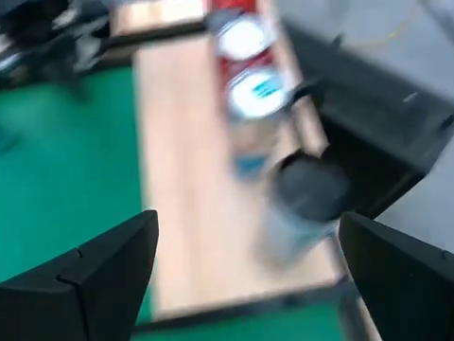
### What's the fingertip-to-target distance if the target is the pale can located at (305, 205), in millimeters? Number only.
97

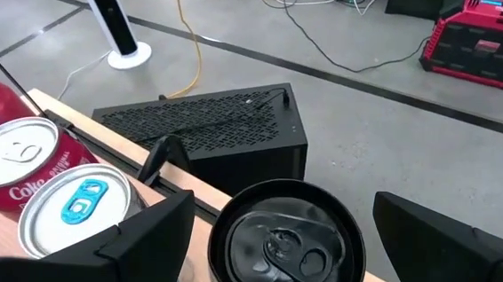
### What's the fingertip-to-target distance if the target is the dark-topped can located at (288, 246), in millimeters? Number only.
16

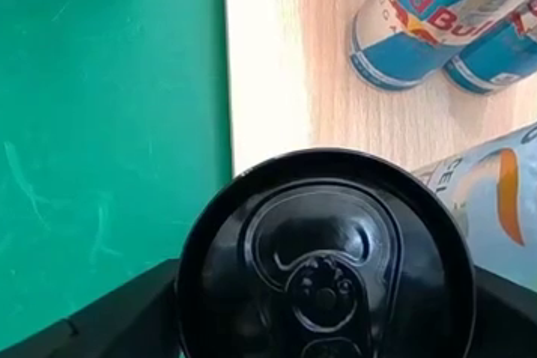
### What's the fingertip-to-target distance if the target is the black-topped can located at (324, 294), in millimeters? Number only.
18

